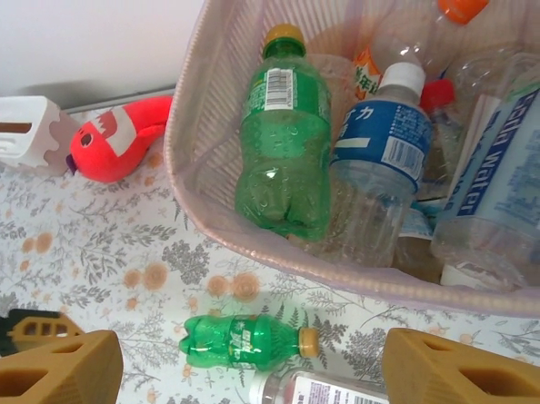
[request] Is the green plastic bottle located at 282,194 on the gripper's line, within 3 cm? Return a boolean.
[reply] true
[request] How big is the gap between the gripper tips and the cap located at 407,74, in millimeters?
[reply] about 234 mm
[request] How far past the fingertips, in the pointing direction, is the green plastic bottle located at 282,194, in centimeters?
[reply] about 12 cm
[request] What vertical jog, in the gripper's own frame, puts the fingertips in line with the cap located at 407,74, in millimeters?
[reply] up 51 mm
